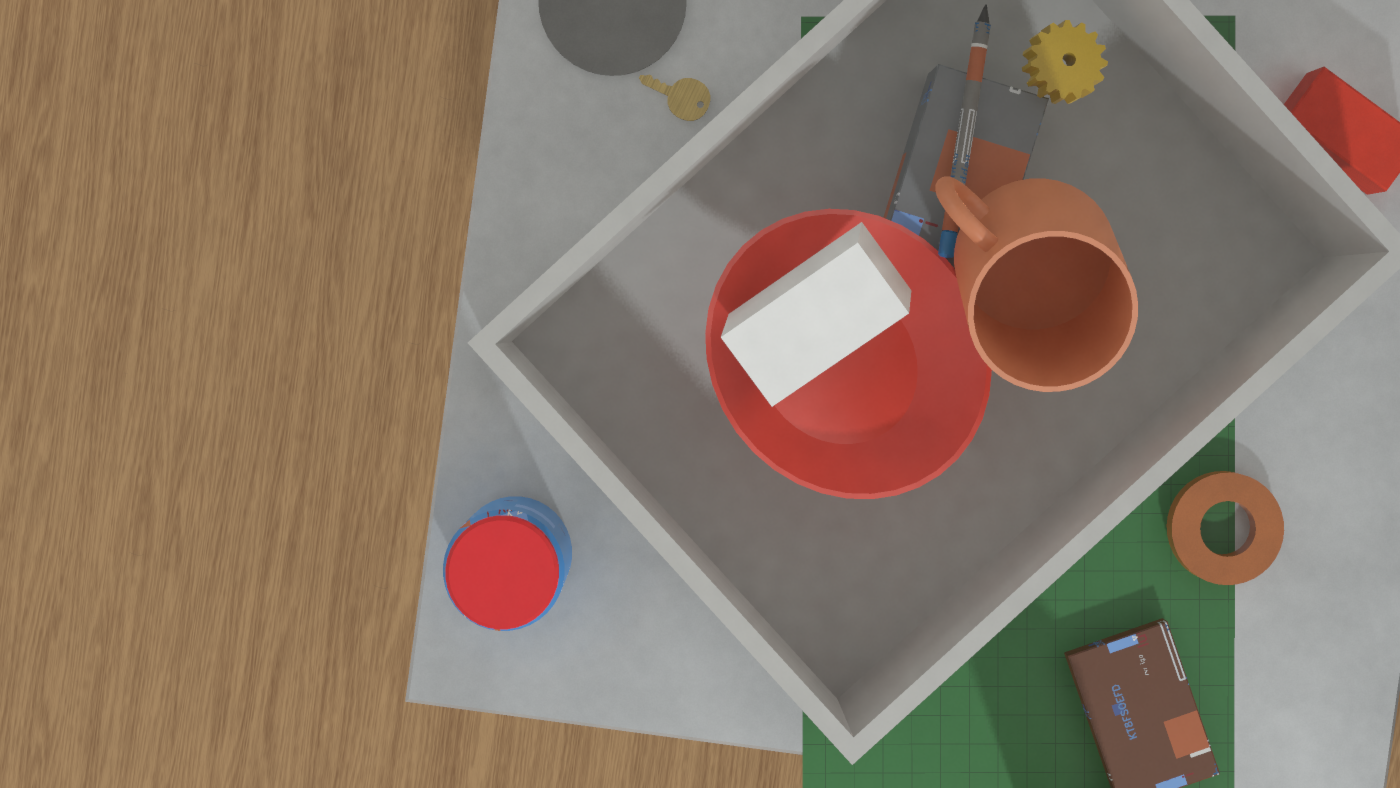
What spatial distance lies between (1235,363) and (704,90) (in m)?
0.341

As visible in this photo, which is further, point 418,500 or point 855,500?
point 418,500

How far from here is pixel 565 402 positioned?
1.810 meters

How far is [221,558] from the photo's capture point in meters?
2.453

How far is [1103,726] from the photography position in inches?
71.55

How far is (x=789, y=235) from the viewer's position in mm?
1726

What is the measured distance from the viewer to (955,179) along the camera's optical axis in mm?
1682

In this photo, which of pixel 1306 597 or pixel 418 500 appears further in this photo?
pixel 418 500

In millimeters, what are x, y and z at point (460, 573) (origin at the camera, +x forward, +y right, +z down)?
(1683, -127, 95)

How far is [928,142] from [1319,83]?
226mm

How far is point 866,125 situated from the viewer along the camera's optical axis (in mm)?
1825

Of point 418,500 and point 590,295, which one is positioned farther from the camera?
point 418,500

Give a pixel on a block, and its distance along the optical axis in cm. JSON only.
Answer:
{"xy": [817, 314], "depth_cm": 164.7}

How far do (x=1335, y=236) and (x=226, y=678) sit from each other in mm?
1051

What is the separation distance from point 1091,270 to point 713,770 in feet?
2.754

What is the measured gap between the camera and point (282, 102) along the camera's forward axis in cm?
244.5

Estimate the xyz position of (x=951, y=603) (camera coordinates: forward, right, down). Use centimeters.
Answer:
(180.5, 14.3, 11.9)

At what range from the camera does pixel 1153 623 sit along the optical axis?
1827 millimetres

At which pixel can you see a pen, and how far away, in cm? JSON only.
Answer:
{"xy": [966, 123], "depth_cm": 174.2}
